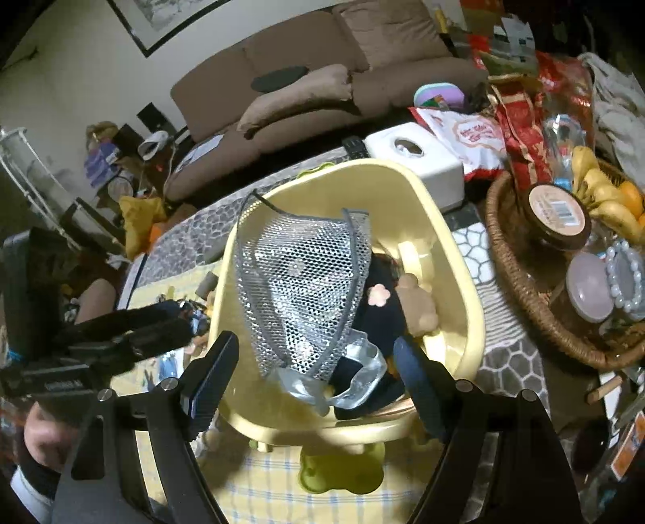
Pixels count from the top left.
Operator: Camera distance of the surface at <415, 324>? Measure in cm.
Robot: 20.8
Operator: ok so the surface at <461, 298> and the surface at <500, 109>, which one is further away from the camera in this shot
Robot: surface at <500, 109>
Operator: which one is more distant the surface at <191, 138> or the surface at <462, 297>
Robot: surface at <191, 138>
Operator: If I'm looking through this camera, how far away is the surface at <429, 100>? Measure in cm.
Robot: 39.3
